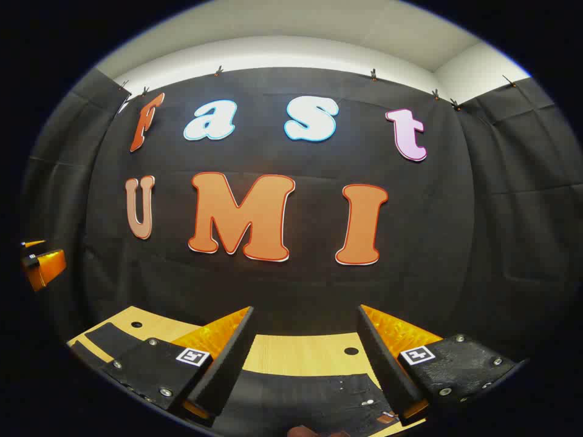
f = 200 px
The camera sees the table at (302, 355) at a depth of 51.6 centimetres.
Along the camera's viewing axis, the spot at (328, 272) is 64.6 centimetres out.
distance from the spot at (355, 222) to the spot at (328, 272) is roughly 21.8 centimetres
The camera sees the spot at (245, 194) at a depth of 62.5 centimetres.
